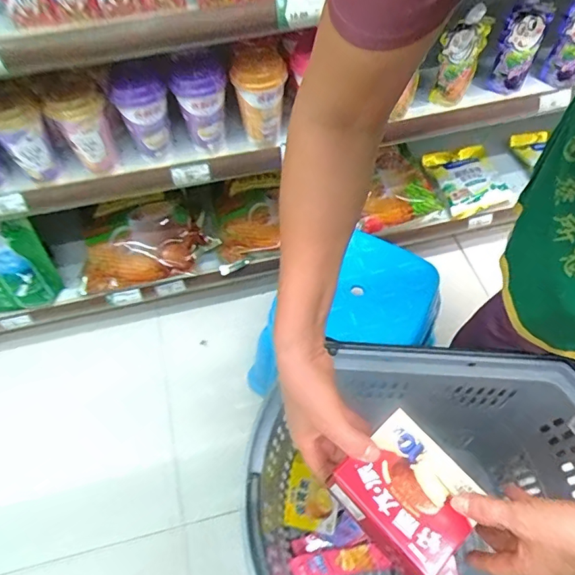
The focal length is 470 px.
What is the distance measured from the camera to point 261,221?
1063mm

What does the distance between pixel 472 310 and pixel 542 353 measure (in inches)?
24.00

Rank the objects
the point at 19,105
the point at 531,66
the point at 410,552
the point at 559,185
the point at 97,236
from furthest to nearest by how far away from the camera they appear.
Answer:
the point at 97,236 → the point at 531,66 → the point at 19,105 → the point at 559,185 → the point at 410,552

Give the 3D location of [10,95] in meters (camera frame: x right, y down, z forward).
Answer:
(-0.357, -0.247, 0.608)

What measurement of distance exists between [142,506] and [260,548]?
1.524 feet

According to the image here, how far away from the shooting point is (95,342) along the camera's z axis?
1.111 meters

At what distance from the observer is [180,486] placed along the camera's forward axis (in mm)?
954

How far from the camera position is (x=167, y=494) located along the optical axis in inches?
37.07

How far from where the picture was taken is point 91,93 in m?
0.650

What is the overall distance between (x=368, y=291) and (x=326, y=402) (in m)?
0.463

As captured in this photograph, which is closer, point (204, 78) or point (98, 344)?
point (204, 78)

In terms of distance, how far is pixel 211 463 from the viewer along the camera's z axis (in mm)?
1001

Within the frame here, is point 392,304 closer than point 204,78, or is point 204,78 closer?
point 204,78

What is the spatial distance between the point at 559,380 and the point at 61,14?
786 millimetres

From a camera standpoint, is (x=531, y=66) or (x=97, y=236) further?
(x=97, y=236)

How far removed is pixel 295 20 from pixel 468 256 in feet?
2.796

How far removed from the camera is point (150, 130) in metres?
0.711

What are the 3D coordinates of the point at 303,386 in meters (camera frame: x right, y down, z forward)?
(0.014, 0.086, 0.412)

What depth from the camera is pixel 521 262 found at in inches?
23.81

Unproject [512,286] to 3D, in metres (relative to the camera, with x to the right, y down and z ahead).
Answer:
(0.297, -0.001, 0.624)

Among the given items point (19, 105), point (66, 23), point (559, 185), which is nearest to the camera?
point (559, 185)

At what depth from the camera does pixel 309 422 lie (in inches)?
16.11

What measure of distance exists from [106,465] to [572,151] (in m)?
1.166
